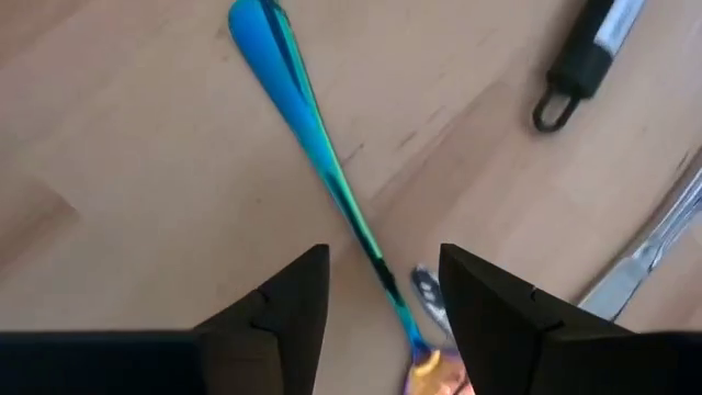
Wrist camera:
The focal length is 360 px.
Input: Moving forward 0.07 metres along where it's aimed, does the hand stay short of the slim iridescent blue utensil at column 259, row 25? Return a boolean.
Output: False
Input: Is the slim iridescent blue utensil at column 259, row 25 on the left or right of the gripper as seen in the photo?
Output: left
